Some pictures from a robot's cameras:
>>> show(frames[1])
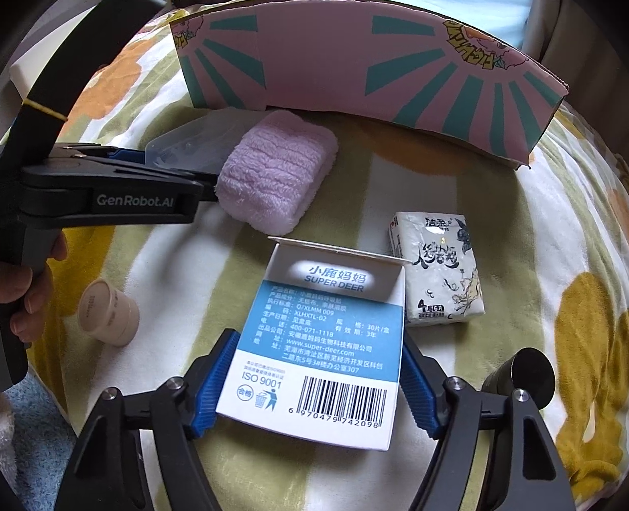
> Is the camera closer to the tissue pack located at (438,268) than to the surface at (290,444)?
Nope.
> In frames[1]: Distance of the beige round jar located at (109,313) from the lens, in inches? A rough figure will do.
Around 4 inches.
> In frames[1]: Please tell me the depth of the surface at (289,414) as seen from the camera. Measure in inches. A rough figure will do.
Around 3 inches.
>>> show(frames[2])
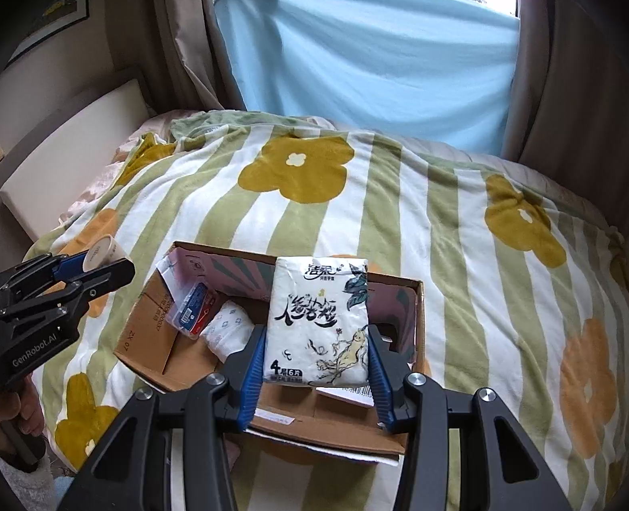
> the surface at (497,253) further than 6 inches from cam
Yep.
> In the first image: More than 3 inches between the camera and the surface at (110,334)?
Yep.
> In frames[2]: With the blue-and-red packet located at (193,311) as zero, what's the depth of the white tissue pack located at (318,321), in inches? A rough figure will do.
Around -7 inches.
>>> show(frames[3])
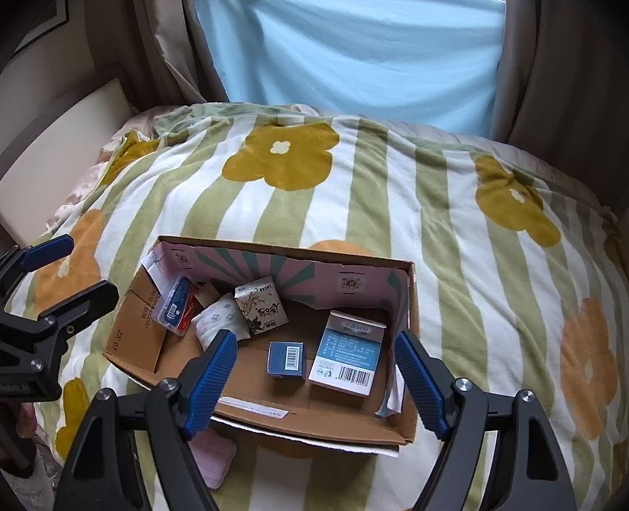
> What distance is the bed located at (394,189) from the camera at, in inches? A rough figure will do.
Around 16 inches.
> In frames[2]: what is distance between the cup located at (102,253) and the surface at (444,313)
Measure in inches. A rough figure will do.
Around 15 inches.
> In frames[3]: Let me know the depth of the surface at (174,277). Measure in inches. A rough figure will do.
Around 11 inches.
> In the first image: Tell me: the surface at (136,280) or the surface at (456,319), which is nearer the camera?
The surface at (456,319).
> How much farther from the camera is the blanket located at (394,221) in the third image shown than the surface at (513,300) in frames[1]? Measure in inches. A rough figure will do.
10 inches.
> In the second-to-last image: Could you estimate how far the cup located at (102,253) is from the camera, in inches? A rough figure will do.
Around 5 inches.
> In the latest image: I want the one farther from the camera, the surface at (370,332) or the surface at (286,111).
The surface at (286,111).
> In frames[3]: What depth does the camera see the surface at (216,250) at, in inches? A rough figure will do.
Around 10 inches.
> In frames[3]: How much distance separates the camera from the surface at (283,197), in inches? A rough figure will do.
Around 16 inches.
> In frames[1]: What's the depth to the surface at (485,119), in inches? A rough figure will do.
Around 5 inches.
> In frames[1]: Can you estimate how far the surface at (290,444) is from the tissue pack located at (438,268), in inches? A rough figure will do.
Around 5 inches.
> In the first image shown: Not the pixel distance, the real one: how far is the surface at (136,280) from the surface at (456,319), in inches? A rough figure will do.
Around 7 inches.
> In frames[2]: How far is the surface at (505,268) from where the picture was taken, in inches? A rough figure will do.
Around 13 inches.
